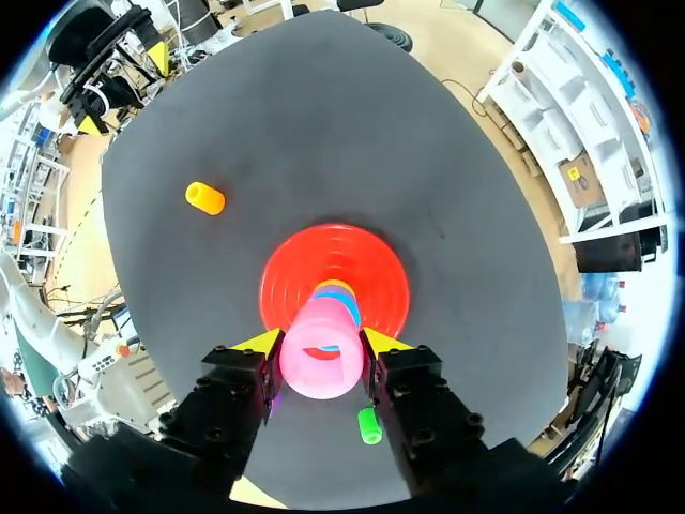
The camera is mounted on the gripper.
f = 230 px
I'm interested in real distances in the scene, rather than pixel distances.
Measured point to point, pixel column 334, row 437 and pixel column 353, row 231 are 0.292 m apart.
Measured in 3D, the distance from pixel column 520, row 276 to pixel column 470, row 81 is 1.641 m.
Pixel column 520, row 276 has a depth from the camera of 0.248 m.
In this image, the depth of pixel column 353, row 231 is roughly 0.244 m.
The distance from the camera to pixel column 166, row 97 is 0.304 m.
